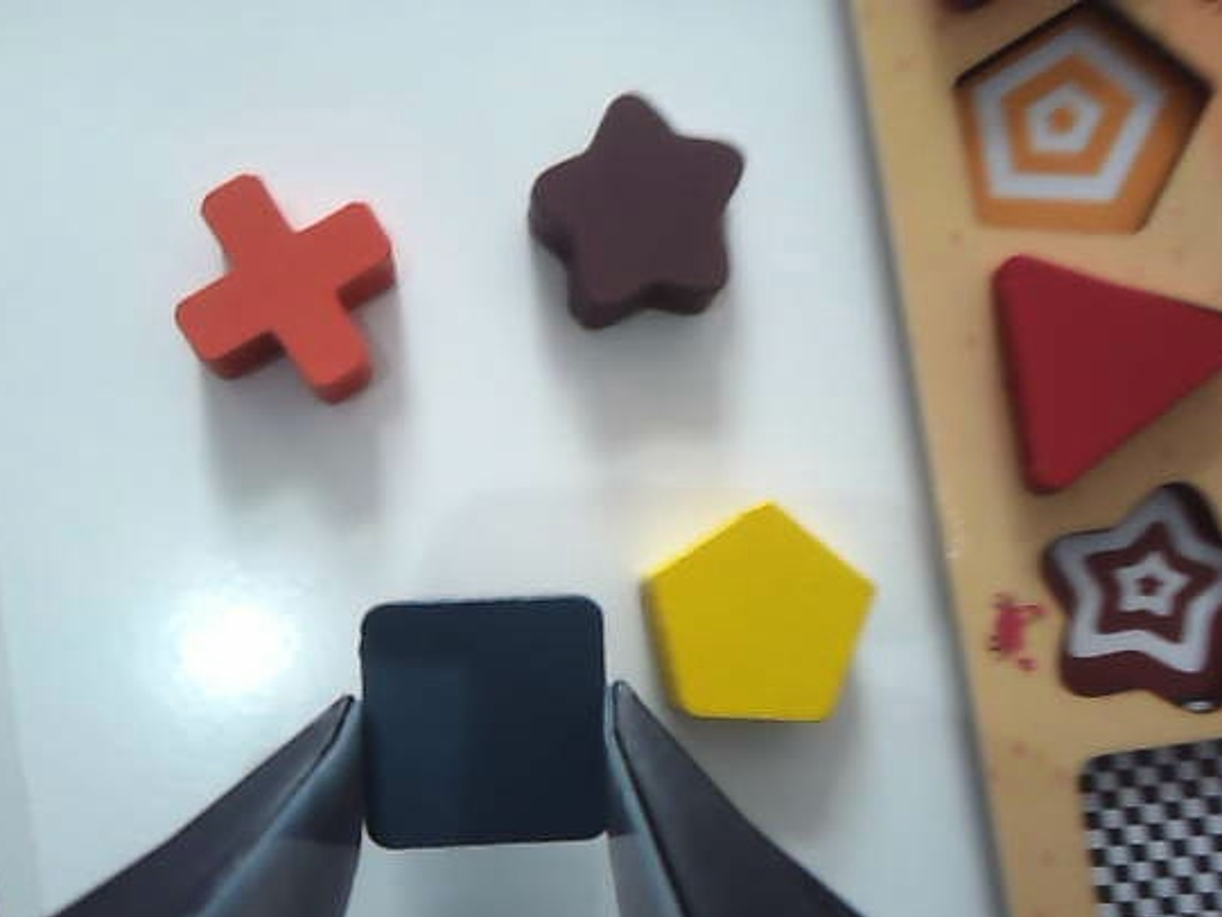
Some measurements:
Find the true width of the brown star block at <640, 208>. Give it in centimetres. 3 cm
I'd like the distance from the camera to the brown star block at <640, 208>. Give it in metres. 0.16 m
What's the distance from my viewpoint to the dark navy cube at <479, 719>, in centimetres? 13 cm
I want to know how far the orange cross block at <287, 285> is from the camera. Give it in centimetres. 15 cm
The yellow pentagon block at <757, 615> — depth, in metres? 0.16 m
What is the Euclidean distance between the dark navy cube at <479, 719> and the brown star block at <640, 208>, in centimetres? 8 cm
